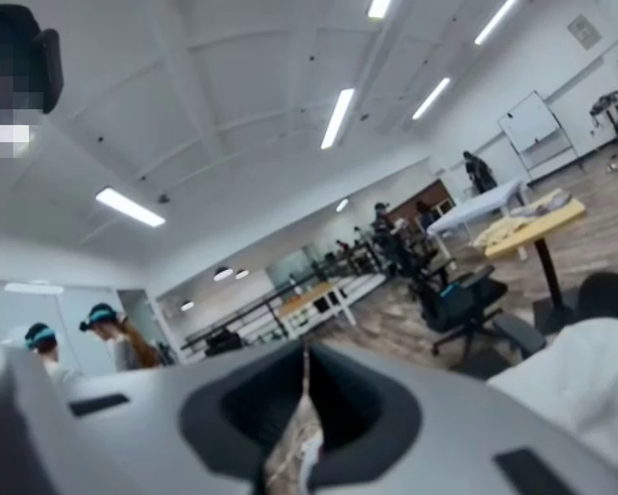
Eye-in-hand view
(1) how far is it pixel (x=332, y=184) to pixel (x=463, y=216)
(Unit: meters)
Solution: About 3.017 meters apart.
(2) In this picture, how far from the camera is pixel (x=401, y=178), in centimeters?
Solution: Close to 571.0 centimeters.
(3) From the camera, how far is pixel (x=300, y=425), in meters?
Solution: 1.529 meters or so.
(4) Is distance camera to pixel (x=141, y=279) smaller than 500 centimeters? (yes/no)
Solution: Yes.
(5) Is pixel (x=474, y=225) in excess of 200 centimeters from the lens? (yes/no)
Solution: Yes.
